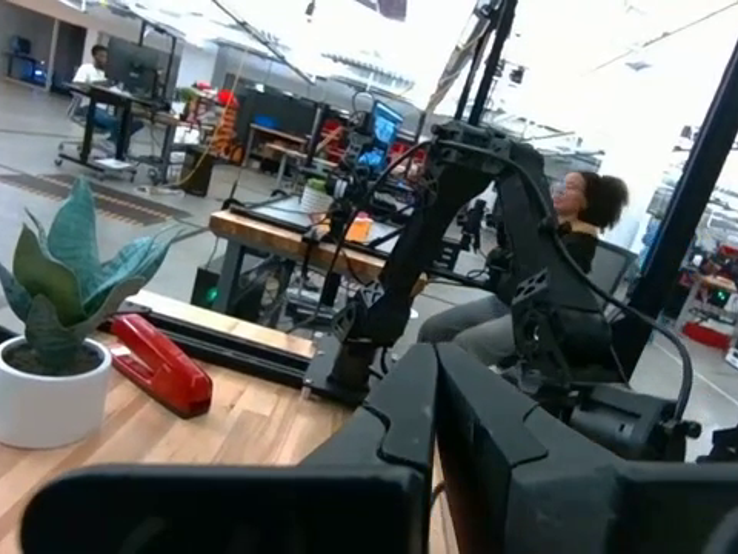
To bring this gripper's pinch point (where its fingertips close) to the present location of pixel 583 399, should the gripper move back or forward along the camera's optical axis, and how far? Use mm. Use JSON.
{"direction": "forward", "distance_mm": 300}

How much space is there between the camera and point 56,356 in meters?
0.49

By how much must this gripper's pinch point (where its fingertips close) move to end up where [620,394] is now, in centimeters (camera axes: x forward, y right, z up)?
(28.6, 19.0, -7.7)

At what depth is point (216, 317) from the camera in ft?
2.89

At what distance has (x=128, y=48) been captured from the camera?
491.1cm

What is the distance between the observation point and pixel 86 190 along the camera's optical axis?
1.825ft

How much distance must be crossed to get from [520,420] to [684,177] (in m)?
0.71

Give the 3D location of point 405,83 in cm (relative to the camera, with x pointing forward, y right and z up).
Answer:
(470.9, 34.7, 182.8)

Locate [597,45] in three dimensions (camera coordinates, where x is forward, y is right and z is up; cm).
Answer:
(427.4, 201.8, 204.6)

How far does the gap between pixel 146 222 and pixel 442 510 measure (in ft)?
14.02

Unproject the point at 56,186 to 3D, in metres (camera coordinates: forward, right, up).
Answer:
(4.571, -2.786, 0.802)

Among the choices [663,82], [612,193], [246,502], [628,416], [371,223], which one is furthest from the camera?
[663,82]

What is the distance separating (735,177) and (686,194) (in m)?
4.94

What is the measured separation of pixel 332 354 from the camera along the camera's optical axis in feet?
2.60

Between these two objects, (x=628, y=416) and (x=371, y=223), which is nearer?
(x=628, y=416)

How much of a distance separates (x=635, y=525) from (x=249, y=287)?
6.993 feet

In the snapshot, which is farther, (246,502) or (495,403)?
(495,403)

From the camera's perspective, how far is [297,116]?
507.9 cm

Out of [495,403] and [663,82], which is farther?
[663,82]

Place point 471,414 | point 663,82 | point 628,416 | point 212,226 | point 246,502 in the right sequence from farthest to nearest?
point 663,82
point 212,226
point 628,416
point 471,414
point 246,502

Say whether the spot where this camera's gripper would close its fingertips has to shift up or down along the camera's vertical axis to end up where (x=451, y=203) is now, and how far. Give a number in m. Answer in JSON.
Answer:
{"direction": "up", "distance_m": 0.105}

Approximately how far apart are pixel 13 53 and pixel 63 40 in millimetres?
534

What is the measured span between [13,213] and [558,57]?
180.45 inches

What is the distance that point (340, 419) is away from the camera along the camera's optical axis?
67.8cm

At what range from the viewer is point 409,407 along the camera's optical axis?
7.3 cm

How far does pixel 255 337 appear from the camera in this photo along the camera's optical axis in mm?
845

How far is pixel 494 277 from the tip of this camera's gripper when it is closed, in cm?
53.6
